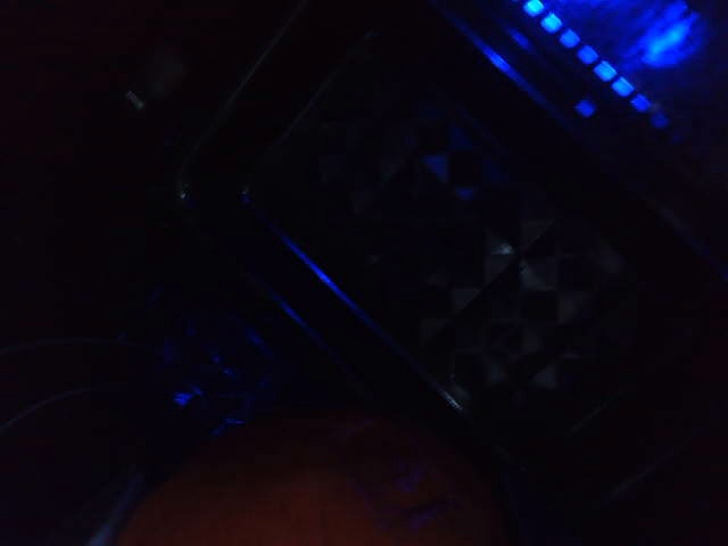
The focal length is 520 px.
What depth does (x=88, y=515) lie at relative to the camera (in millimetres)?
81

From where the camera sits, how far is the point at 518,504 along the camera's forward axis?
9.1cm

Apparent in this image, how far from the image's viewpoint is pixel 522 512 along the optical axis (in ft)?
0.292

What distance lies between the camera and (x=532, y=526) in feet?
0.279
